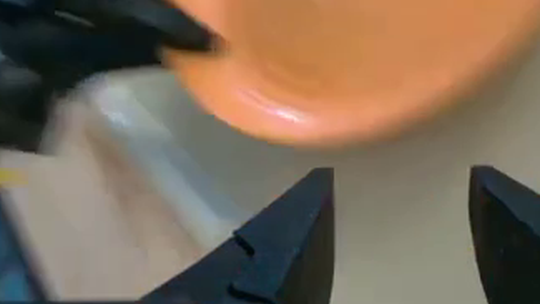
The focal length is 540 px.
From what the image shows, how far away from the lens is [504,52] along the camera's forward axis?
0.606 ft

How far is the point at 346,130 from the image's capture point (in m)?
0.24

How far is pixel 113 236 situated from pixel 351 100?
0.24 m

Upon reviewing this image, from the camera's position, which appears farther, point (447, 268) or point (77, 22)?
point (77, 22)

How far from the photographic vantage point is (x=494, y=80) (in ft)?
0.73

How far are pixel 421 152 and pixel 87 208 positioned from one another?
304 millimetres

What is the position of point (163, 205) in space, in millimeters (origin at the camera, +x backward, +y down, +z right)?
(-386, 35, -69)

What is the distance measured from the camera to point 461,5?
228mm

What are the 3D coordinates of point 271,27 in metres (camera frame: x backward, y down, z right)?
(-0.314, -0.073, 0.002)

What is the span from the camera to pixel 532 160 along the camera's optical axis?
0.683ft

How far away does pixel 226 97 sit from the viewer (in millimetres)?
290

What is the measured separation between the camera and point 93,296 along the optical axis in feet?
1.41

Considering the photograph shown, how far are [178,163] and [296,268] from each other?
0.30 m

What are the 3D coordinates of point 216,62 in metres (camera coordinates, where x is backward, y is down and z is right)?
(-0.307, -0.050, -0.028)

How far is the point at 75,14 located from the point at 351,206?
0.536 ft

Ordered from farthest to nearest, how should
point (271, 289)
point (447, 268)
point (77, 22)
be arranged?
point (77, 22), point (447, 268), point (271, 289)

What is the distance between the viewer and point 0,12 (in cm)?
26.1

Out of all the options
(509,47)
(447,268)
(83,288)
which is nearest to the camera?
(509,47)

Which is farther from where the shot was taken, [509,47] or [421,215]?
[421,215]

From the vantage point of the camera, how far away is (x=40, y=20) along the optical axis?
27.1cm

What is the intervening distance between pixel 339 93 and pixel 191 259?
155 mm

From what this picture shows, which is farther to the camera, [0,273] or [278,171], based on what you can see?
[0,273]
